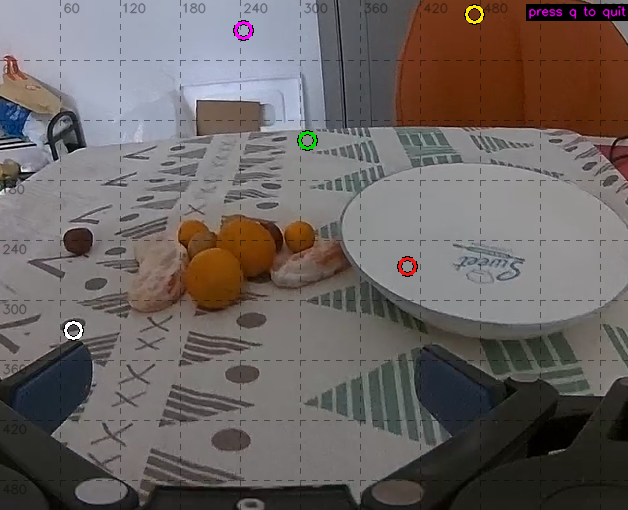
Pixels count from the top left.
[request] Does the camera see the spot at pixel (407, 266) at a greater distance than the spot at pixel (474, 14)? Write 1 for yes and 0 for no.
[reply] 0
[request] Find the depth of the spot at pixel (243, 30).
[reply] 1643 mm
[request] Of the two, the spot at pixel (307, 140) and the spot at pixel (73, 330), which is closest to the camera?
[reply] The spot at pixel (73, 330)
